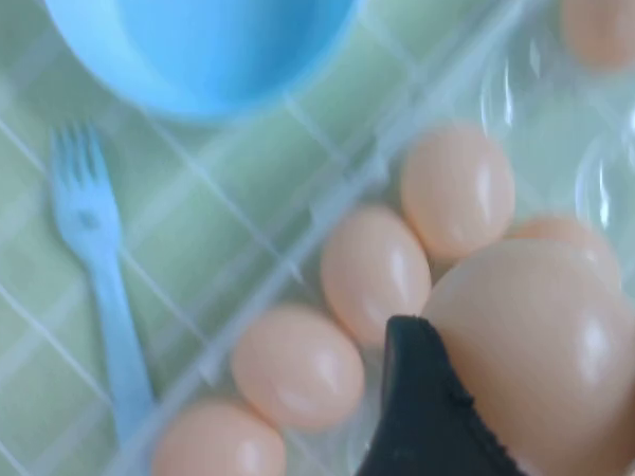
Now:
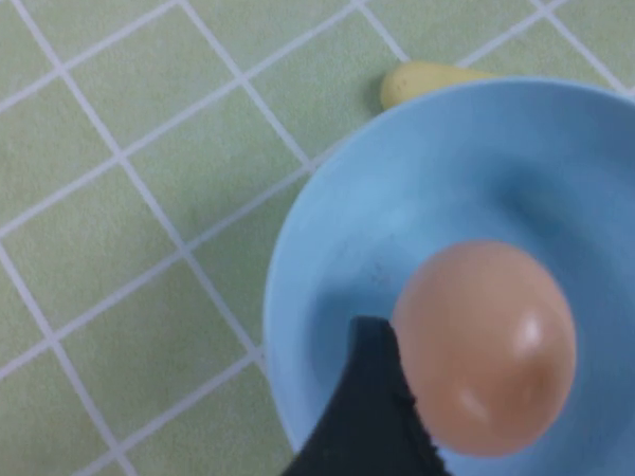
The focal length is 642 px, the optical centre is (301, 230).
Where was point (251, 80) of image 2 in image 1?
out of view
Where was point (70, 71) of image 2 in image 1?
out of view
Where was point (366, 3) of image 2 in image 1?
out of view
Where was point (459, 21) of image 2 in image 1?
out of view
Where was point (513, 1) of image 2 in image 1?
out of view
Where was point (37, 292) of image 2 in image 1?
out of view
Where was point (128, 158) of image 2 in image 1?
out of view
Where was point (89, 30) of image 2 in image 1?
out of view
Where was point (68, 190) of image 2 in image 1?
out of view
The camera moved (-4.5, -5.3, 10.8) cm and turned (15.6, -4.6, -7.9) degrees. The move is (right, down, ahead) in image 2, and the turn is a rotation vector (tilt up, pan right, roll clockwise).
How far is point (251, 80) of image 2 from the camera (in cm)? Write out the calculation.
In image 1: out of view, so can't triangulate
Depth ≈ 24.4 cm
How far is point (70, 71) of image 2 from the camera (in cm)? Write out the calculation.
In image 1: out of view, so can't triangulate
Depth ≈ 25.2 cm
